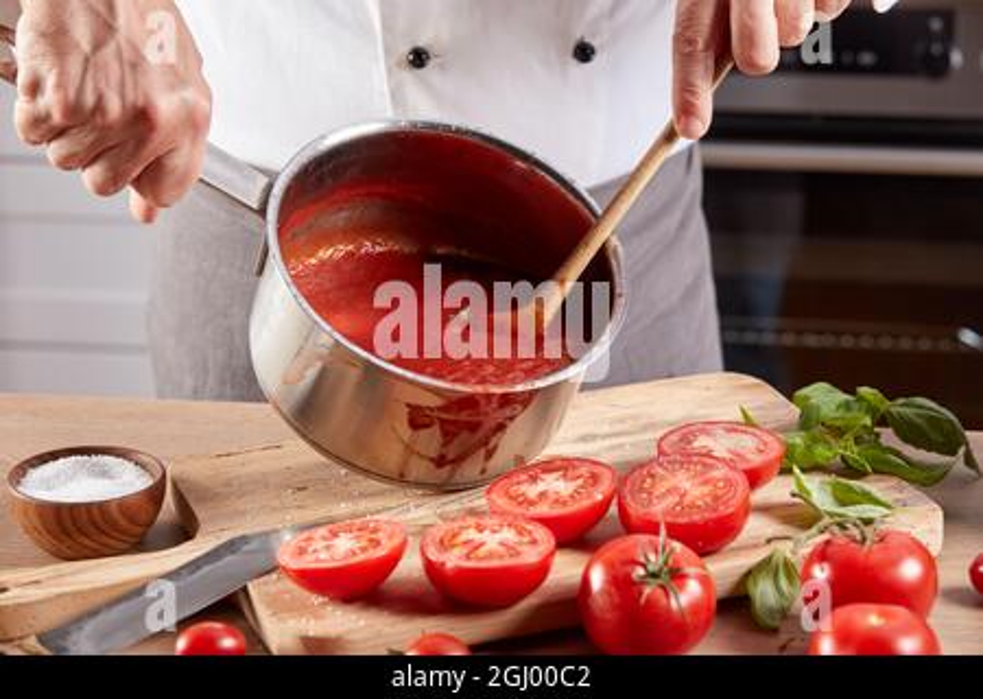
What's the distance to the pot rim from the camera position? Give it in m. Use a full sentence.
In this image, the depth of the pot rim is roughly 1.45 meters.

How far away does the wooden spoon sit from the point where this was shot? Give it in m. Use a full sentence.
The distance from the camera to the wooden spoon is 1.40 meters.

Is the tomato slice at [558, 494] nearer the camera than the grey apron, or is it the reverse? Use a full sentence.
Between the tomato slice at [558, 494] and the grey apron, the lens is nearest to the tomato slice.

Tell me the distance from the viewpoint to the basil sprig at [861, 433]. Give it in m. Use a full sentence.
In this image, the depth of the basil sprig at [861, 433] is roughly 1.58 meters.

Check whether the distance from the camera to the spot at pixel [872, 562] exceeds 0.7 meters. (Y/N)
Y

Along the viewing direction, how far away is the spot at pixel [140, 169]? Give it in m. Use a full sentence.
Relative to the camera, the spot at pixel [140, 169] sits at a depth of 1.39 meters.

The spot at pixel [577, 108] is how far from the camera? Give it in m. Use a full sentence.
The distance from the camera to the spot at pixel [577, 108] is 1.66 meters.

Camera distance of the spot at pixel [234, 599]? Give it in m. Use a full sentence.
From where the picture was taken, the spot at pixel [234, 599] is about 1.41 meters away.

